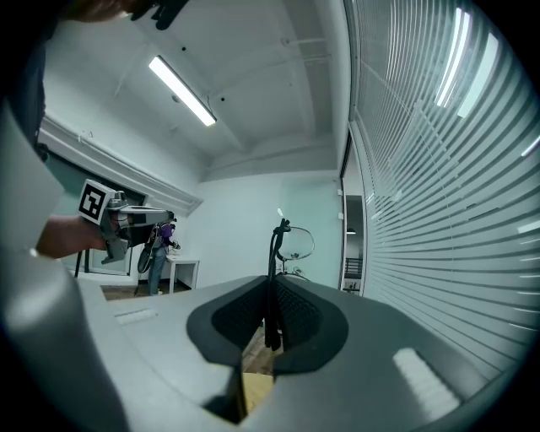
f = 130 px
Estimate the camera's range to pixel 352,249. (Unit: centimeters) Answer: Roughly 166.2 cm
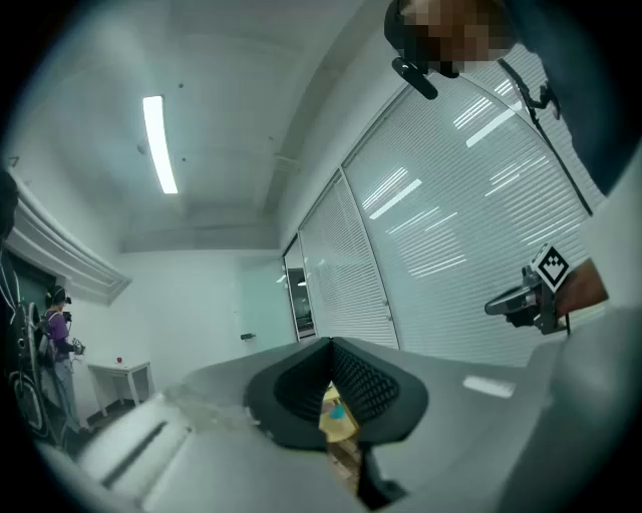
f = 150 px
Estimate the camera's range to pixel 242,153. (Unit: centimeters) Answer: Roughly 166.5 cm
